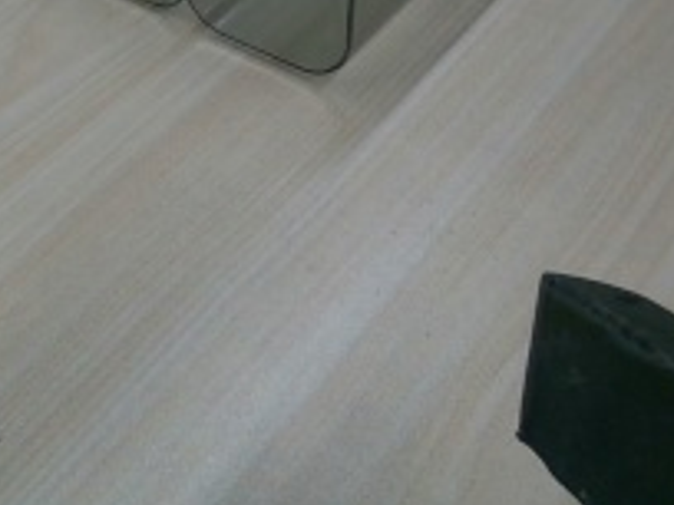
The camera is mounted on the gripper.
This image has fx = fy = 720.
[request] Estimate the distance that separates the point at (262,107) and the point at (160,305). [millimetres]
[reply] 70
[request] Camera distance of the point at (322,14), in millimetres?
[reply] 206
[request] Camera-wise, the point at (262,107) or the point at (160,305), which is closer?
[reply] point at (160,305)
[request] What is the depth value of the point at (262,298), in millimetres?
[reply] 171
